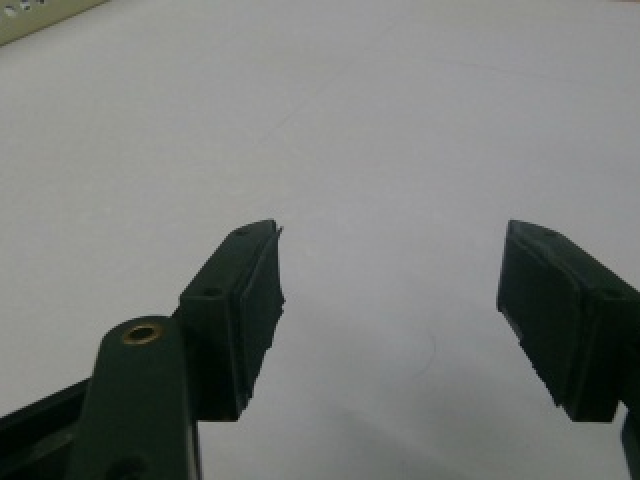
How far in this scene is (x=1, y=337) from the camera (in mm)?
181

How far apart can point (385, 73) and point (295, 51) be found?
0.268 feet

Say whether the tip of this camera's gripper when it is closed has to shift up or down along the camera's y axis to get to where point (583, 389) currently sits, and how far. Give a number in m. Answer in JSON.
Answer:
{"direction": "down", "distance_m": 0.018}

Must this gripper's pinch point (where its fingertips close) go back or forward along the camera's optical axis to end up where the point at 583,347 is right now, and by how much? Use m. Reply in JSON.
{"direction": "back", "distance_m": 0.043}

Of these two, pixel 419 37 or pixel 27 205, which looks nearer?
pixel 27 205

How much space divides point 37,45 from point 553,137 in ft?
1.435

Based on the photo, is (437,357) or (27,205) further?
(27,205)

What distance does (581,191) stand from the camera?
0.638 feet

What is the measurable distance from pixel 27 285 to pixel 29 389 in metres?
0.055

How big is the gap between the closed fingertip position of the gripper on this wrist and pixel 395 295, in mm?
61

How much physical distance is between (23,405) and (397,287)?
0.139 metres

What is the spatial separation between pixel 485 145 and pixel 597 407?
0.598ft

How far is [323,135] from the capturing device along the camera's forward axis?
0.824ft

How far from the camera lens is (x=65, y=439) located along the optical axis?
0.218ft

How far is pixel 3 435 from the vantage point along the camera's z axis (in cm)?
6.4

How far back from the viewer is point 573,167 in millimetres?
207

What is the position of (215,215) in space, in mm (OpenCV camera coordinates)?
(-50, -12, 215)

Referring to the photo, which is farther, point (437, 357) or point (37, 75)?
point (37, 75)

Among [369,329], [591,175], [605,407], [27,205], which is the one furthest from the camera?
[27,205]

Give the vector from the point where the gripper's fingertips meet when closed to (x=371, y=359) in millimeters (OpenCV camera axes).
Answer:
(0, 36, 42)

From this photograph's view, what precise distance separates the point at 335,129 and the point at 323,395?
159 mm

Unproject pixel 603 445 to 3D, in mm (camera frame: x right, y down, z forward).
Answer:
(83, 60, 120)

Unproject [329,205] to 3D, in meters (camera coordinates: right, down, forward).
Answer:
(0.005, -0.017, 0.210)

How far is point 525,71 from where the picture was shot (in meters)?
0.278

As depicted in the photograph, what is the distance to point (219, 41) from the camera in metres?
0.369

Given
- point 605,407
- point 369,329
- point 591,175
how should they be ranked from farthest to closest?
point 591,175, point 369,329, point 605,407

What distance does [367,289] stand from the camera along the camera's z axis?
17.4 centimetres
